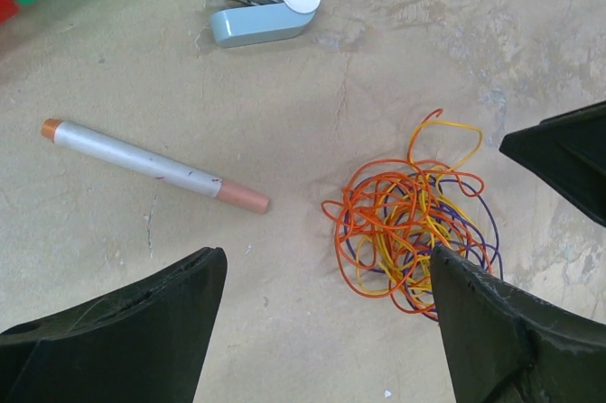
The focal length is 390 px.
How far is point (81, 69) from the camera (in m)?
0.210
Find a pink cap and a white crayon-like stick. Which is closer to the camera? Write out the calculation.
Pink cap: pixel (235, 195), depth ≈ 23.5 cm
White crayon-like stick: pixel (68, 134), depth ≈ 19.9 cm
Depths: 19.9 < 23.5
Answer: white crayon-like stick
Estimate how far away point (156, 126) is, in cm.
22.5
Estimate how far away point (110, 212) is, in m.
0.215
